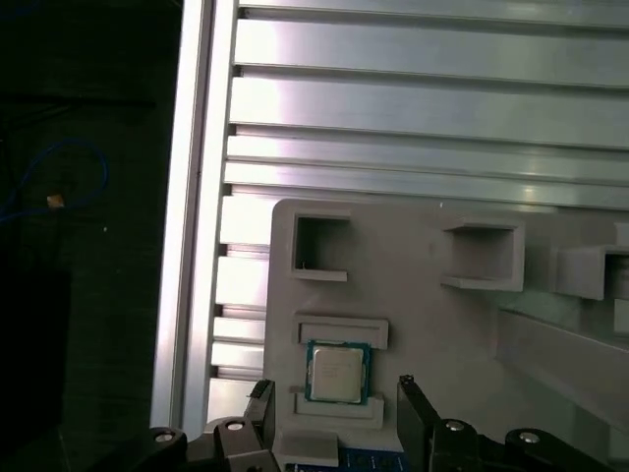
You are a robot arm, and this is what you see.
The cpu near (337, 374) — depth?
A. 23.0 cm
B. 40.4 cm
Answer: A
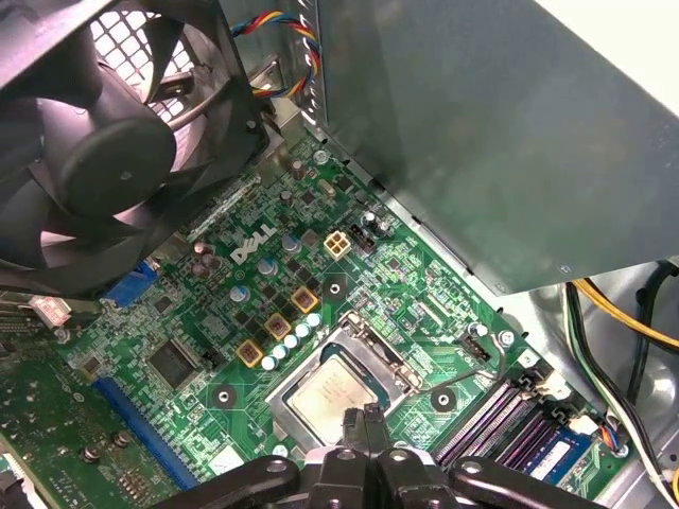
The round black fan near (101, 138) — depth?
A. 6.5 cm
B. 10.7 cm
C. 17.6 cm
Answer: B
